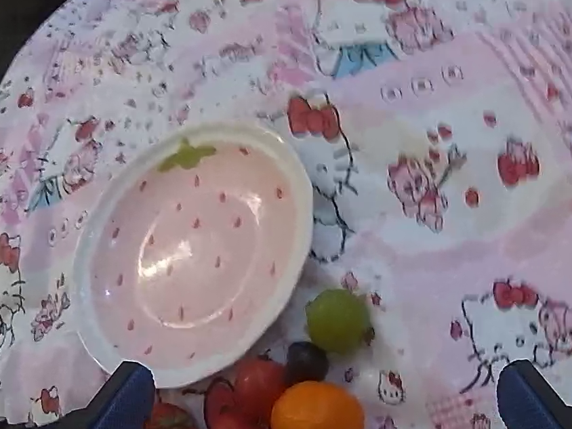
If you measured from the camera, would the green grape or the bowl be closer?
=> green grape
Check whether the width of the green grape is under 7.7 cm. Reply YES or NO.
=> YES
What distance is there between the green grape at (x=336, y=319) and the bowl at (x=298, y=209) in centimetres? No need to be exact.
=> 8
